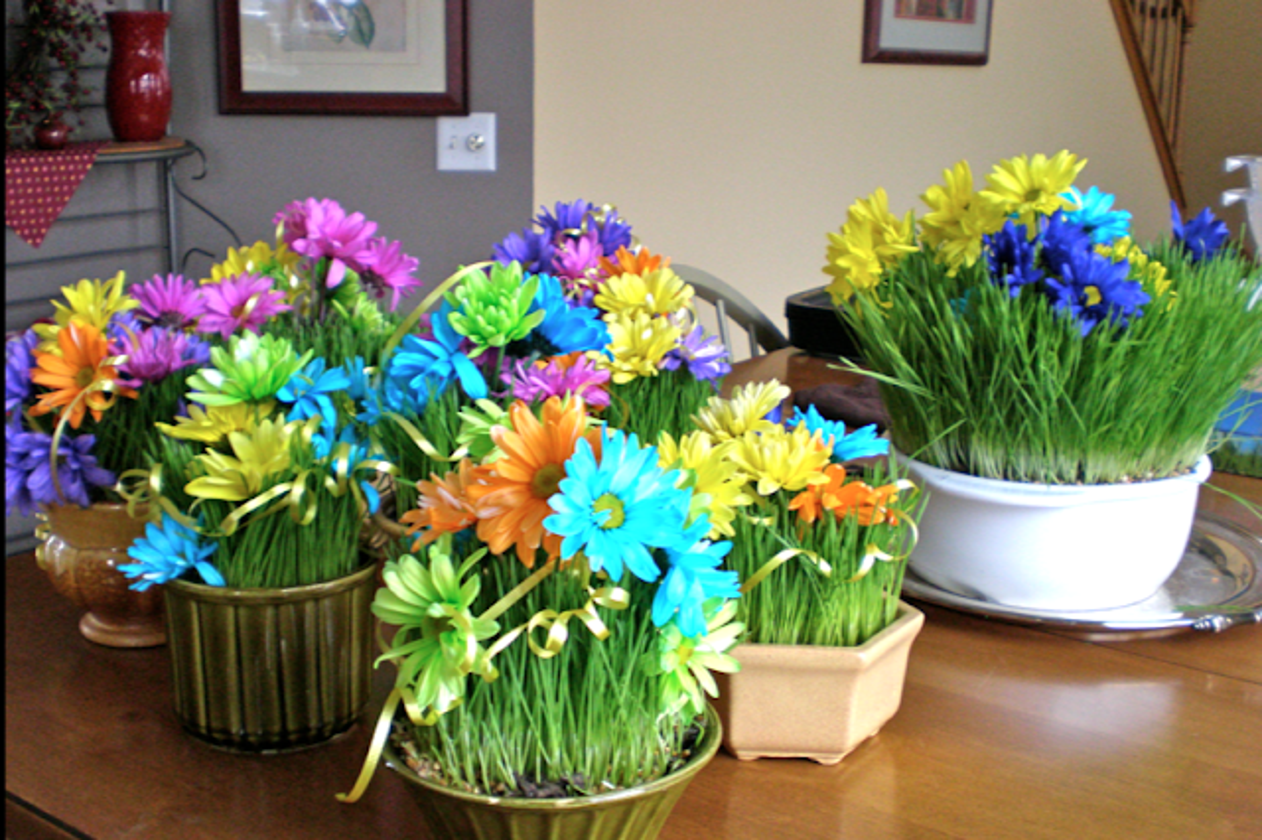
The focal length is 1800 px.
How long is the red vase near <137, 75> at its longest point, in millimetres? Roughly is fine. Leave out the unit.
230

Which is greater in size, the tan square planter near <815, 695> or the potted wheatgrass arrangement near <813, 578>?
potted wheatgrass arrangement

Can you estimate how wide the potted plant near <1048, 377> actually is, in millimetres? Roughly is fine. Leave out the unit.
342

